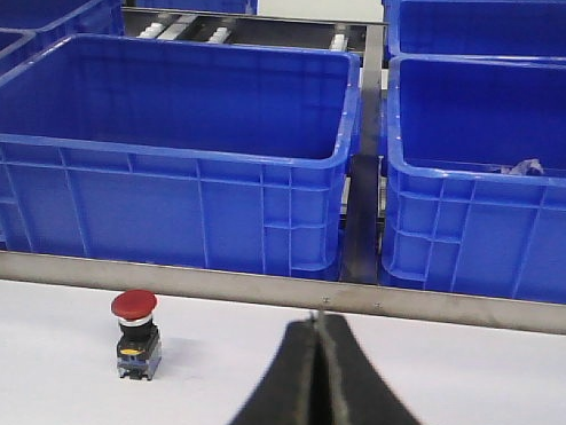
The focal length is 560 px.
### Where along the depth axis is the spot at pixel column 477, row 323, counting from the camera? A rough figure will do. Write numbers in words.
Five hundred ninety-one millimetres.

### So how far away from us is the spot at pixel column 172, row 341 in this picture? A rough figure will do. Write numbers in words.
Five hundred sixty-six millimetres.

### i need the depth for the spot at pixel column 424, row 375
A rough figure will do. Write numbers in words.
Five hundred twenty-five millimetres.

### depth from camera for the spot at pixel column 348, row 29
A rough figure will do. Write numbers in words.
One thousand four hundred eleven millimetres.

### Estimate the real-world distance between the spot at pixel column 356, row 259 and the spot at pixel column 424, row 375. A rough figure will do. Write numbers in words.
One hundred fifty millimetres.

### please estimate depth for the spot at pixel column 337, row 31
A rough figure will do. Write numbers in words.
One thousand four hundred fifteen millimetres.

### How far away does the spot at pixel column 356, row 259 sit from the point where this was shot? A rough figure will do. Write numbers in words.
Six hundred twenty-five millimetres.

### Determine whether the spot at pixel column 325, row 275 is positioned at a distance of less than 1000 millimetres from the camera. Return a boolean.
True

